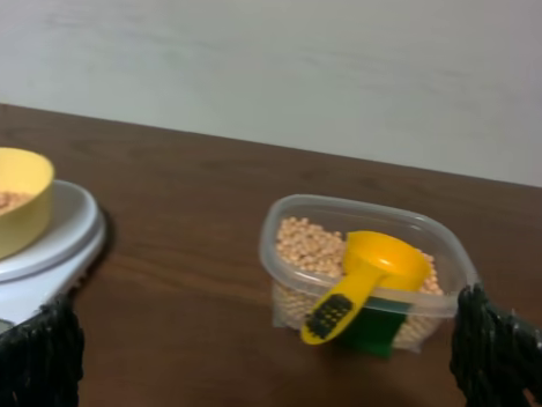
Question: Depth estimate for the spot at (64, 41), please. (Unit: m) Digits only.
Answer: 0.564

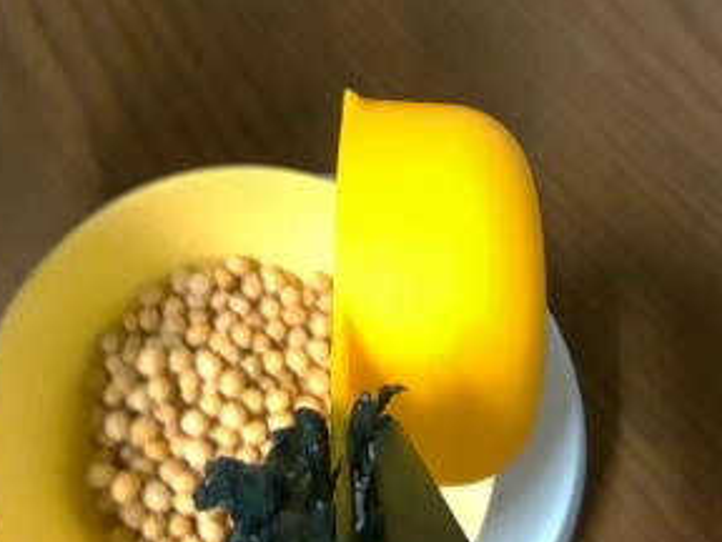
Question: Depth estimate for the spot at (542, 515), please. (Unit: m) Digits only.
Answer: 0.223

